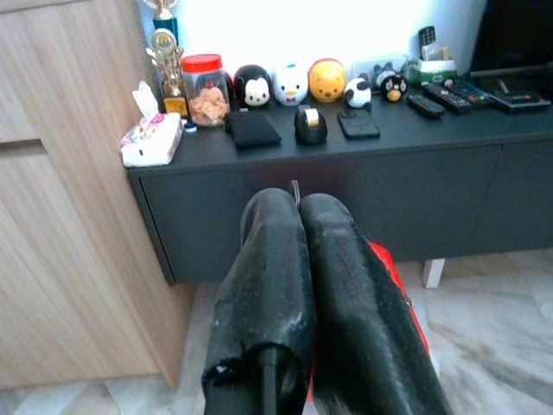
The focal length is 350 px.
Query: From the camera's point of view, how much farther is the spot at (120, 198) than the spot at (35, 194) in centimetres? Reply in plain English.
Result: 16.4 cm, approximately.
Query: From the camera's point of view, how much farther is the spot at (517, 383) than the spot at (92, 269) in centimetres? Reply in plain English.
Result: 22.8 cm, approximately.
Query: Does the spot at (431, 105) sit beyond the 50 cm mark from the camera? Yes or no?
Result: Yes
